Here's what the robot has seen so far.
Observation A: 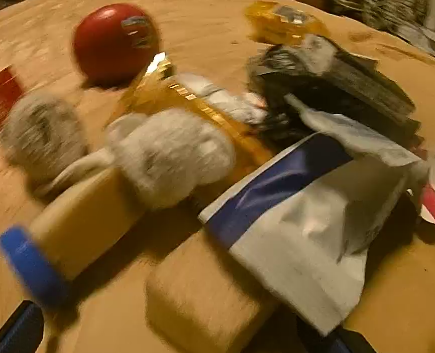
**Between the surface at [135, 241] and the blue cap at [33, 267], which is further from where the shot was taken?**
The surface at [135, 241]

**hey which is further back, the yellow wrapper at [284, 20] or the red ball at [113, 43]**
The yellow wrapper

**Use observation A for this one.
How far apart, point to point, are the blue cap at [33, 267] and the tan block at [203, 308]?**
Approx. 2.7 in

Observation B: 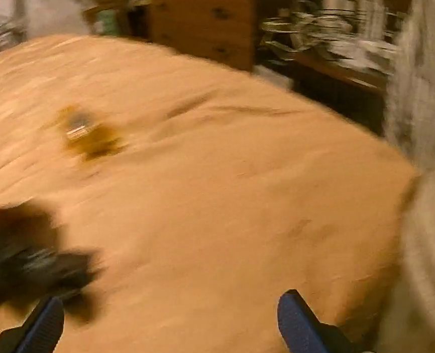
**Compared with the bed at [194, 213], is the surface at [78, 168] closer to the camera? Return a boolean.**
False

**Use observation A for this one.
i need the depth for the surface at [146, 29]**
Approx. 9.3 in

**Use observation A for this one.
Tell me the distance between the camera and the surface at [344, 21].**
Approx. 19.4 in

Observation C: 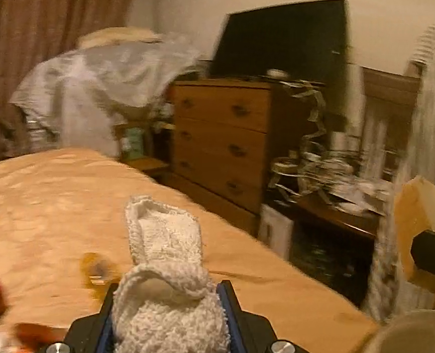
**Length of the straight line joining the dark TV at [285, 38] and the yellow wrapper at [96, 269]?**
Approx. 61.5 in

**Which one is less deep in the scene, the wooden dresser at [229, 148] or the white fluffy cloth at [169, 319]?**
The white fluffy cloth

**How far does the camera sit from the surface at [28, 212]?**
Approx. 26.4 in

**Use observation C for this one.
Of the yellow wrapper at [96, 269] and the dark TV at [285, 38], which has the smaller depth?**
The yellow wrapper

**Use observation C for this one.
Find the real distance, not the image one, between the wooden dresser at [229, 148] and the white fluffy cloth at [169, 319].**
Approx. 58.0 in

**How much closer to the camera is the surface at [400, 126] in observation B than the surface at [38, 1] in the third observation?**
48.4 in

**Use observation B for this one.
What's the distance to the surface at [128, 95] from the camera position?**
Approx. 18.0 in

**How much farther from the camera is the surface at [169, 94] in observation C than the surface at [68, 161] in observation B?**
68.8 in

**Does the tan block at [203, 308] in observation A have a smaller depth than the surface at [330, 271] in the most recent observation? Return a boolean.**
True

